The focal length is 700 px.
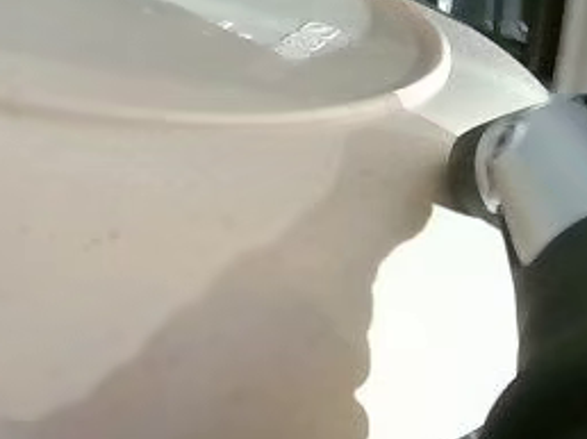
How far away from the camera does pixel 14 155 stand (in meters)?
0.093

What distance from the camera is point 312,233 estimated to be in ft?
0.319

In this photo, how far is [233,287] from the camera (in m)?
0.092

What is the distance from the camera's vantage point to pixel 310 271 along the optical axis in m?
0.096

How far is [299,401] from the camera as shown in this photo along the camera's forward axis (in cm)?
9.6

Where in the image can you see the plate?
[39, 217]

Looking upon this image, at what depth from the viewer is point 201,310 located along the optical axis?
91mm

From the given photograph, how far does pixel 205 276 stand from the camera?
0.092m

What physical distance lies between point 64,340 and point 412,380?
0.049 meters

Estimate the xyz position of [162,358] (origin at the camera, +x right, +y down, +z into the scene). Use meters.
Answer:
(-0.017, 0.018, 0.091)

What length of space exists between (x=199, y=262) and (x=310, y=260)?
15 mm

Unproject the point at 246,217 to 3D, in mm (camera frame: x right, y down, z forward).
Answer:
(-6, 0, 95)

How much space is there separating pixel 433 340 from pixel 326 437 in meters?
0.021

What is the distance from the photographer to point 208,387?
92mm
